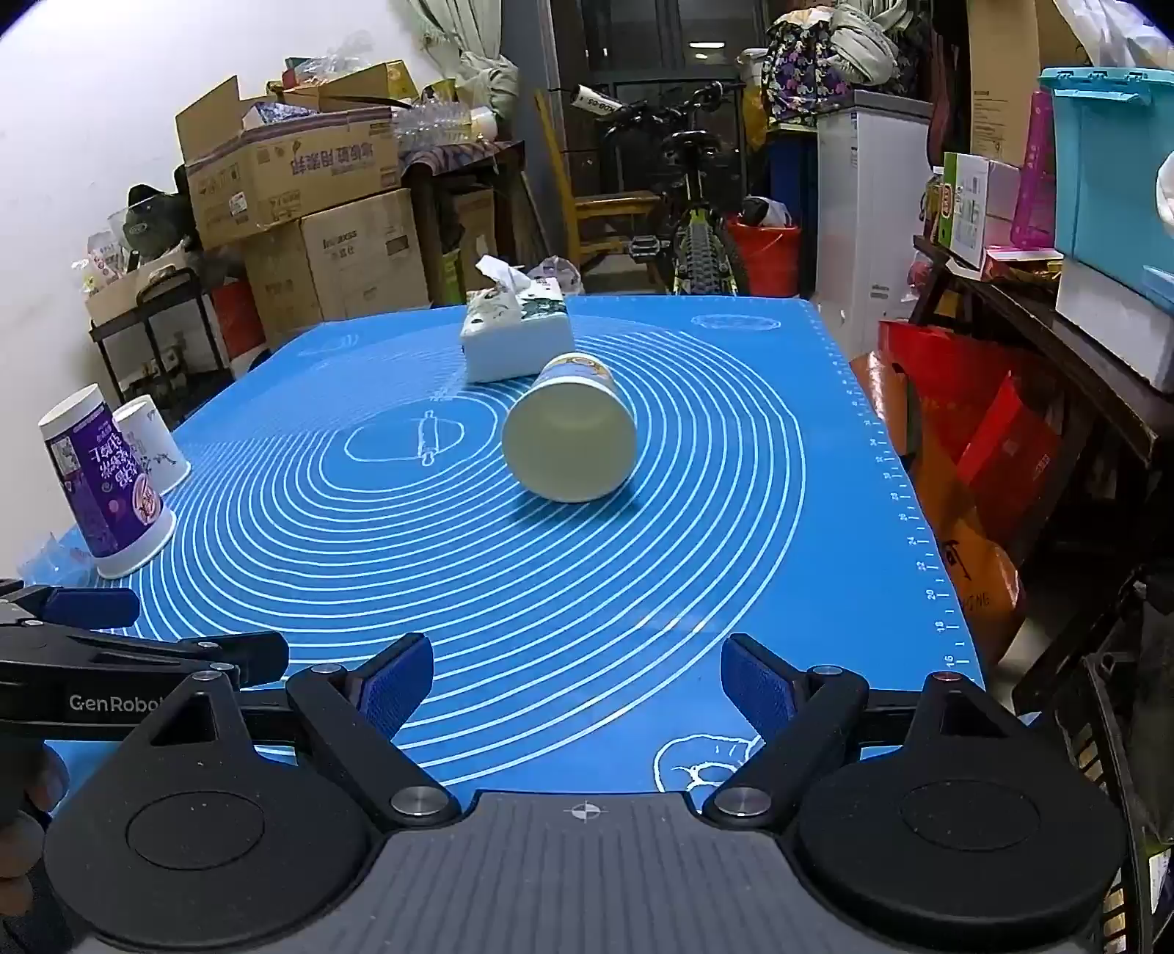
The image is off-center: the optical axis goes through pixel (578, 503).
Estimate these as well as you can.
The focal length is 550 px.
What is the position of the white cup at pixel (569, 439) expressed in the camera frame? Axes: x right, y down, z forward. Answer in cm. (-0.8, -3.9, 28.0)
